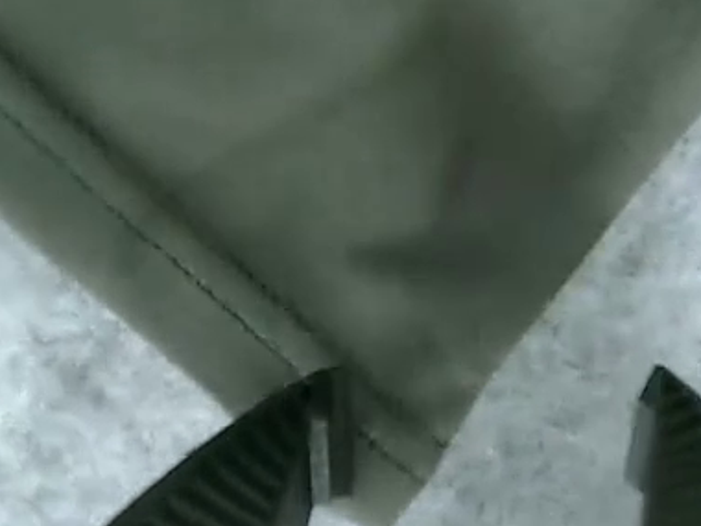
depth from camera for pixel [85, 213]
No need to be exact. Tell me briefly.
The camera is 13 centimeters from pixel [85, 213].

If you measured from the camera, would pixel [56, 120] or pixel [530, 388] be closer? Tell me briefly.
Pixel [56, 120] is nearer.

Please compute the straight-line distance between pixel [604, 490] and pixel [530, 388]. No need to be exact. Tell me briefly.
Close to 3 centimeters.

From the camera's point of view, which is nearer: pixel [161, 502] or pixel [305, 205]? Tell me briefly.
Pixel [161, 502], it seems.

How distant is pixel [305, 205] from pixel [56, 120]? No need to be exact. Tell me briefly.
Looks like 4 centimeters.

Along the viewing direction, how far away is pixel [604, 490]? No need to be exact. Tell me briefly.
Estimated at 17 centimeters.

